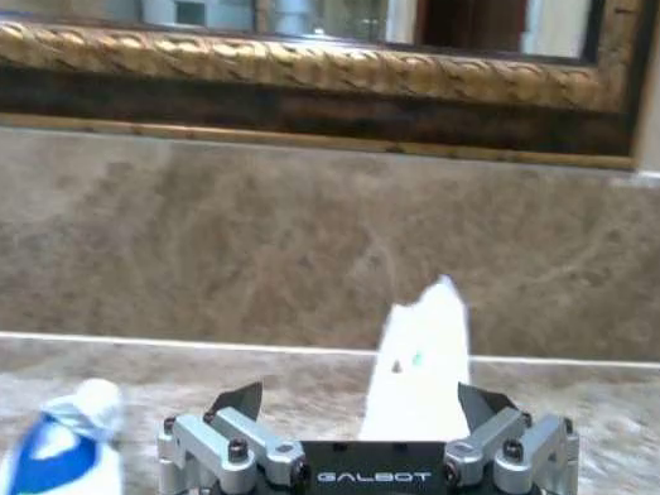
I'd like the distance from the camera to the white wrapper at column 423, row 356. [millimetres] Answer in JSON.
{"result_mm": 257}
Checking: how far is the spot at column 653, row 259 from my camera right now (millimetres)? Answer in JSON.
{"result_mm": 321}
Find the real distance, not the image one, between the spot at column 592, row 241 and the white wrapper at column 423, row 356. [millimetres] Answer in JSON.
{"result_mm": 170}
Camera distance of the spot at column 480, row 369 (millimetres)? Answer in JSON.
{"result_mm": 321}
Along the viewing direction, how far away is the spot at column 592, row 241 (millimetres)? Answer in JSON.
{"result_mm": 318}
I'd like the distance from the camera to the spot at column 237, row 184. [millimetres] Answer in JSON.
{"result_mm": 308}
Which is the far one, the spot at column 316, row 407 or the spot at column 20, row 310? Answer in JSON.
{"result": "spot at column 20, row 310"}
